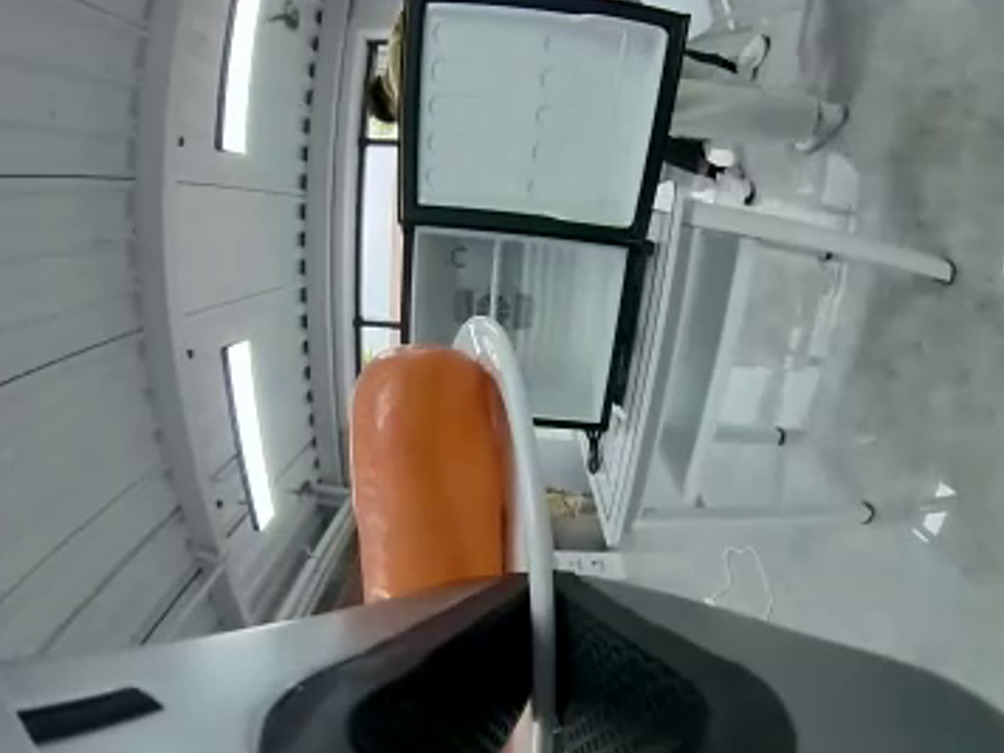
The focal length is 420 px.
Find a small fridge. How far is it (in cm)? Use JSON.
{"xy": [540, 100], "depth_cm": 63.2}
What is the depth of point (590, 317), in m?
1.072
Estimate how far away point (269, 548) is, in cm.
288.9
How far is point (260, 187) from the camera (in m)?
2.587
